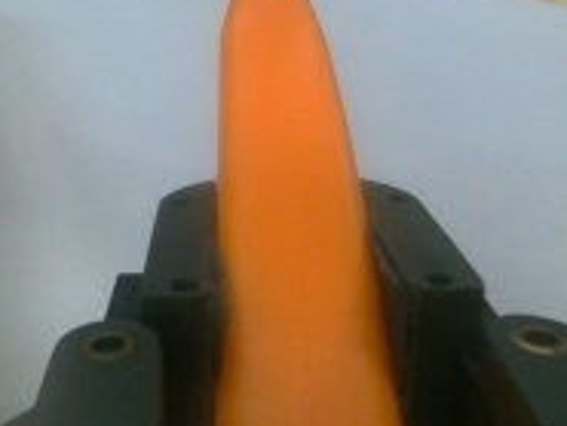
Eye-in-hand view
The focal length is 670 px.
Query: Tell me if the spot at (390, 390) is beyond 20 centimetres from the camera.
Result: No.
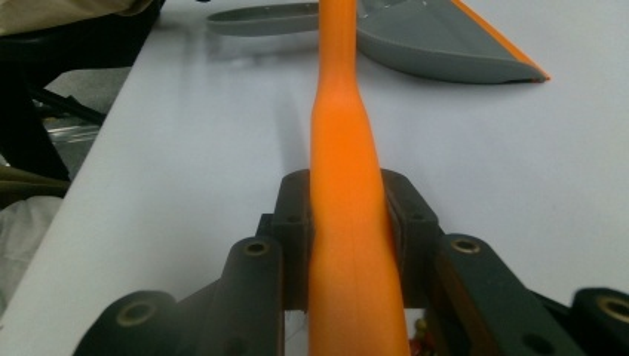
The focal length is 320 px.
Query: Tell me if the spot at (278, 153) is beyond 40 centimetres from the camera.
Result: No.
